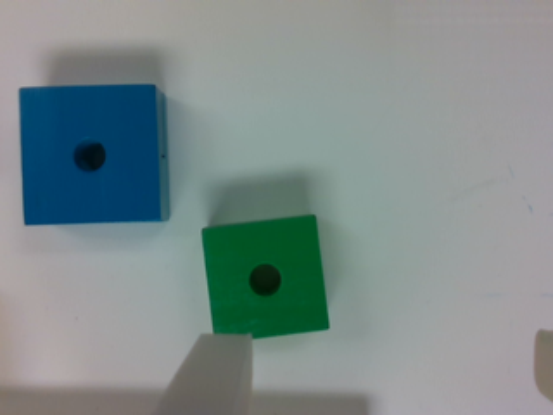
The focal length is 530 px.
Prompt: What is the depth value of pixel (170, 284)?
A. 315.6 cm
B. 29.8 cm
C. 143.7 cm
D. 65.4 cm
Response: B.

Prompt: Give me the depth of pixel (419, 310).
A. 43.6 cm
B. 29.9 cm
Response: B.

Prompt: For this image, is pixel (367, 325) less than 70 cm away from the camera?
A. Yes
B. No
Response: A.

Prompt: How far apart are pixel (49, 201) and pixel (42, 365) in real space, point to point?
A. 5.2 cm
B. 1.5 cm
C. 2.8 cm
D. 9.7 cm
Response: D.

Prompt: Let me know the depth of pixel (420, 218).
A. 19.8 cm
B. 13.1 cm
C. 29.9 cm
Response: C.

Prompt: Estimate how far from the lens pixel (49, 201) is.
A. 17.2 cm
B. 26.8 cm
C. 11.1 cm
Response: B.

